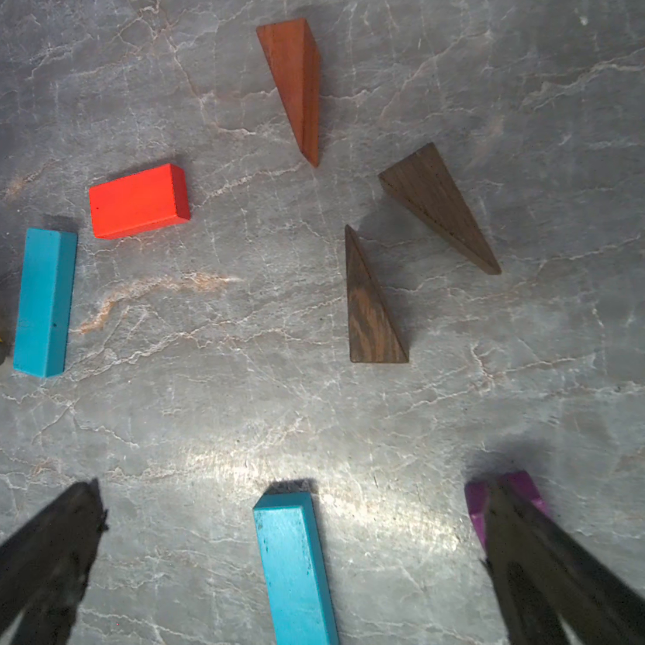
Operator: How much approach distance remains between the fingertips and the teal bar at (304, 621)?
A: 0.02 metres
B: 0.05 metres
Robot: B: 0.05 metres
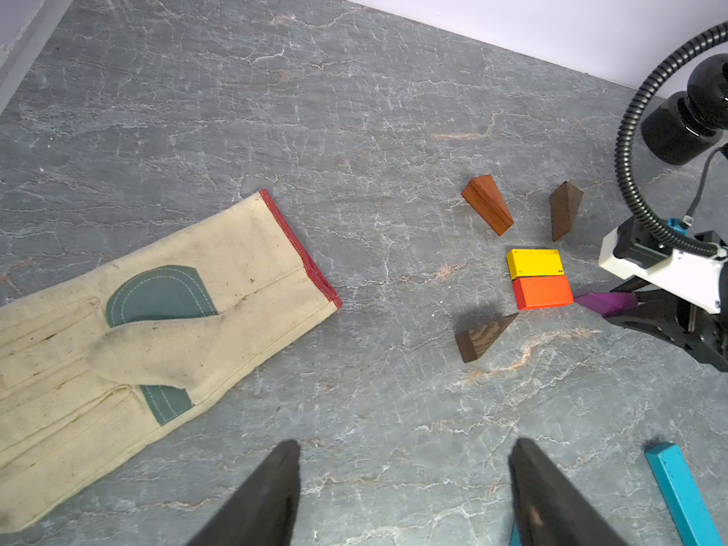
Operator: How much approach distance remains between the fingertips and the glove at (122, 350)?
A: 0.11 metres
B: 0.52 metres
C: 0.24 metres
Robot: A: 0.11 metres
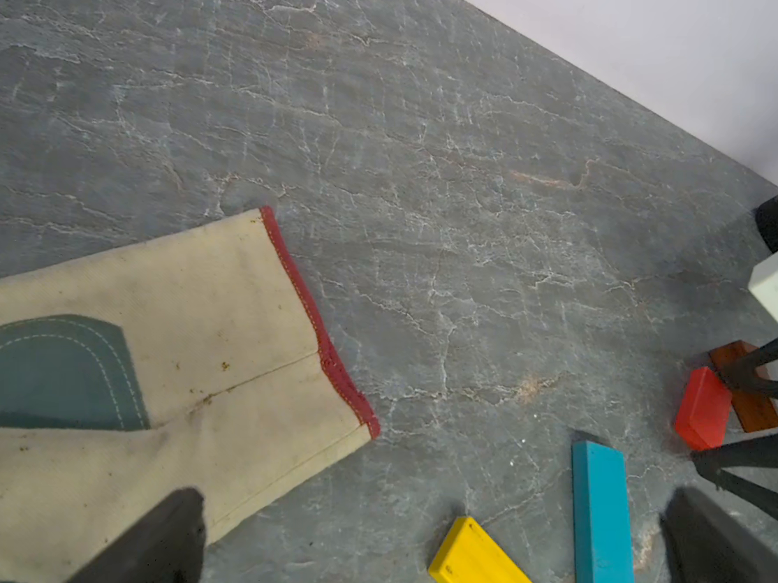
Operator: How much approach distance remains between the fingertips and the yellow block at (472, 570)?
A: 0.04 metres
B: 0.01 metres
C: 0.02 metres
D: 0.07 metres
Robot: D: 0.07 metres
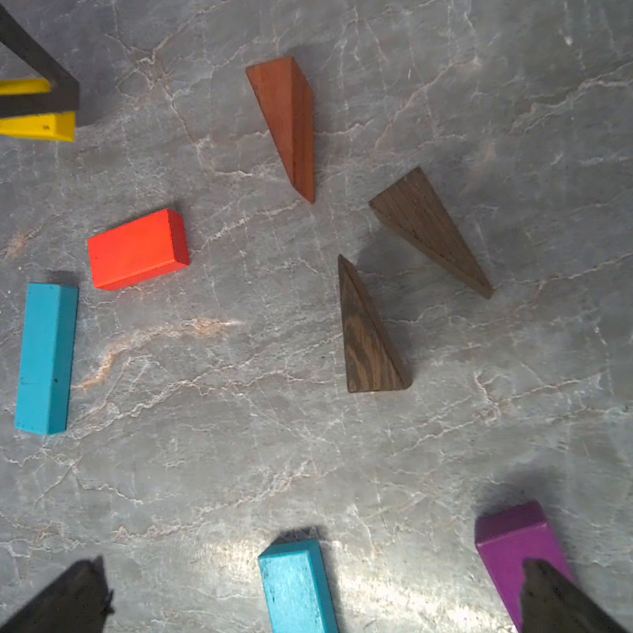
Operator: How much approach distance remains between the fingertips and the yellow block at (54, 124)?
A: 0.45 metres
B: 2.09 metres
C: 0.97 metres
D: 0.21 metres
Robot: D: 0.21 metres
